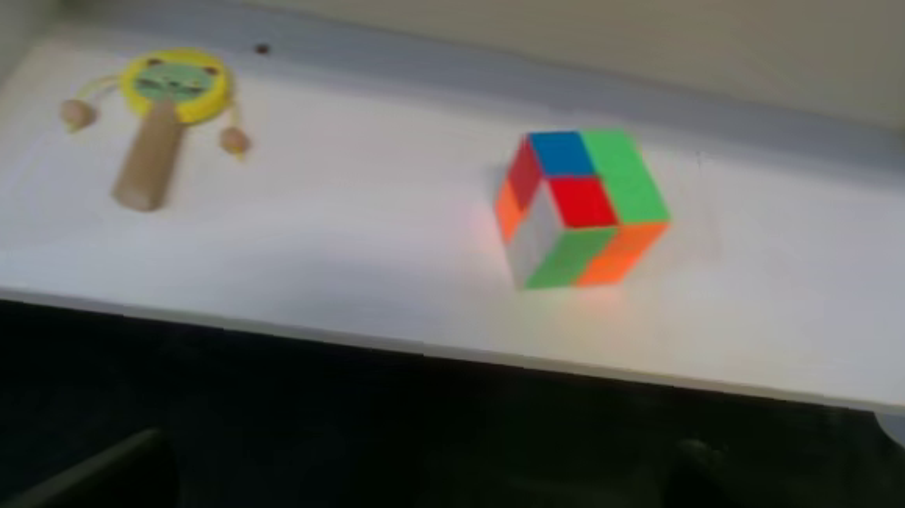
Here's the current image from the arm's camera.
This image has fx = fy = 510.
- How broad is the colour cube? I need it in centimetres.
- Around 7.4 cm, I'd say.
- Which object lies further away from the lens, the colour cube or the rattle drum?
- The more distant is the rattle drum.
